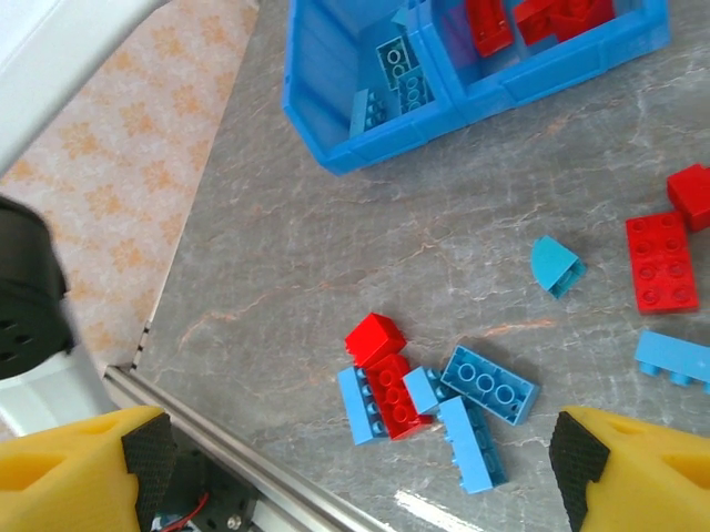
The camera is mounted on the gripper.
Input: In the actual world, the flat red brick @ (662, 261) is how far from point (398, 160)?
A: 576 millimeters
B: 262 millimeters
C: 119 millimeters
Output: B: 262 millimeters
Input: What's the z-distance of the flat red brick @ (662, 261) from the camera?
A: 276 millimeters
B: 575 millimeters
Output: A: 276 millimeters
Input: From where this photo was taken, how far away is point (558, 59)?
A: 1560 millimeters
B: 545 millimeters
C: 322 millimeters
D: 922 millimeters
Output: C: 322 millimeters
Input: I need to know: is point (398, 160) over 1000 millimeters from the camera?
A: No
B: Yes
Output: A: No
Input: What's the depth of point (286, 354) in this frame?
A: 186 millimeters
B: 477 millimeters
C: 764 millimeters
D: 298 millimeters
Output: B: 477 millimeters
Input: How much more depth does point (216, 160) have than point (488, 242)?
A: 316 millimeters
B: 166 millimeters
Output: A: 316 millimeters
Input: So which is further, point (227, 231) or point (6, 308)?
A: point (6, 308)
B: point (227, 231)
Output: B: point (227, 231)
